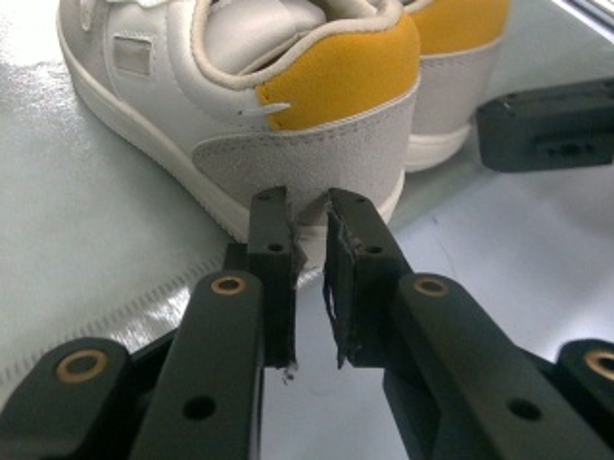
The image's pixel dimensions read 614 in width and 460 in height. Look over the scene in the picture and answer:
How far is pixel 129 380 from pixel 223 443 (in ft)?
0.071

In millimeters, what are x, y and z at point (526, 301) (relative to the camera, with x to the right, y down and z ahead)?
(79, 26, 155)

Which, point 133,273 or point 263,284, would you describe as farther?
point 133,273

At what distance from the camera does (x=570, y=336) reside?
15.0cm

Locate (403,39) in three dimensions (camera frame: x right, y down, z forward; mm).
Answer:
(22, -43, 95)

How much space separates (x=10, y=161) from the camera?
0.481ft

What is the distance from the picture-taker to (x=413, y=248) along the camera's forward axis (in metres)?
0.158

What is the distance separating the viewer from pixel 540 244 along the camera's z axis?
0.170 meters

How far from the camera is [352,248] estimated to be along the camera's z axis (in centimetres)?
8.4

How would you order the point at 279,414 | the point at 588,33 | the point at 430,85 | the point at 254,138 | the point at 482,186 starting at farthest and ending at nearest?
the point at 588,33 → the point at 482,186 → the point at 430,85 → the point at 279,414 → the point at 254,138

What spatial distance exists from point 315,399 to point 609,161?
131 millimetres

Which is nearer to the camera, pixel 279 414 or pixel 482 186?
pixel 279 414

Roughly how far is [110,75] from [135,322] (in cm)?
7.9

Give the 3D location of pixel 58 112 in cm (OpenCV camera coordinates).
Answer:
(-10.1, -4.8, 16.2)

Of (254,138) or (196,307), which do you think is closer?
(196,307)

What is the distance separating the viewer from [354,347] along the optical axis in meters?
0.085

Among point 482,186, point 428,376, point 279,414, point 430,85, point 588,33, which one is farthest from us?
point 588,33

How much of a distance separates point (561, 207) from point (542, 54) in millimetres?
107

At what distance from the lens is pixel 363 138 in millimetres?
101

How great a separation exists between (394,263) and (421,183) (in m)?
0.101

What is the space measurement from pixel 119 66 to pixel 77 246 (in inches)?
2.36

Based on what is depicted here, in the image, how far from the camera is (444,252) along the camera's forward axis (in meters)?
0.160

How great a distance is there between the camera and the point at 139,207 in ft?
0.479
